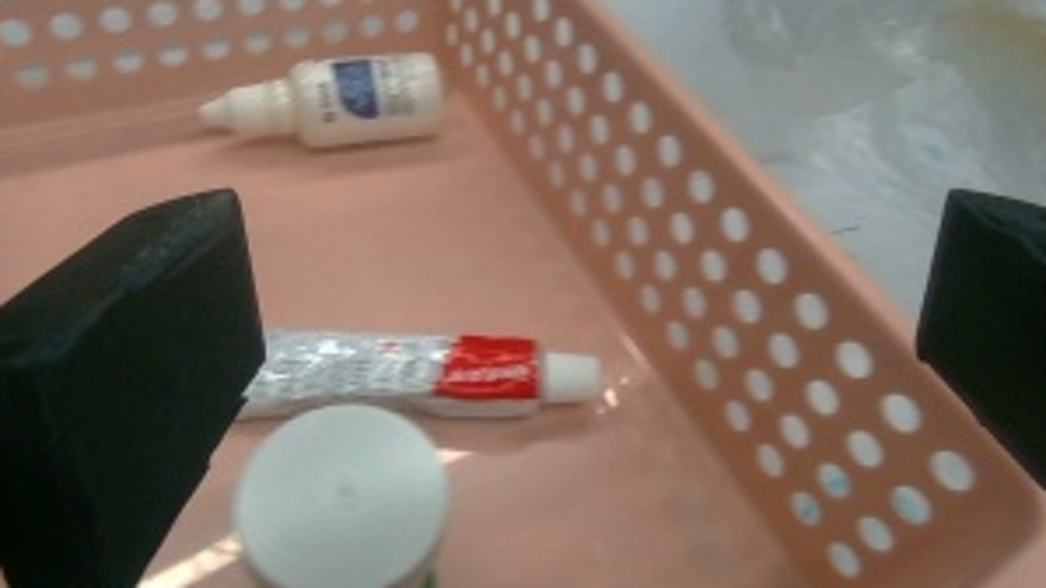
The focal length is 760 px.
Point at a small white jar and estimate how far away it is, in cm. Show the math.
Location: (341, 540)
Endpoints: (239, 540), (442, 540)
Size in pixels = 442 - 239 = 203 px
True size ≈ 3.7 cm
Depth = focal length * true size / size in pixels = 760 * 3.7 / 203 = 13.9 cm
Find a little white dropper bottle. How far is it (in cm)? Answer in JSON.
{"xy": [330, 99], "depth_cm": 26.7}
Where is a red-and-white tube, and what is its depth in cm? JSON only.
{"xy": [414, 372], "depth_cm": 21.2}
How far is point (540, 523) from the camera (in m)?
0.206
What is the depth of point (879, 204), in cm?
31.4
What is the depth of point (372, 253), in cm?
25.7
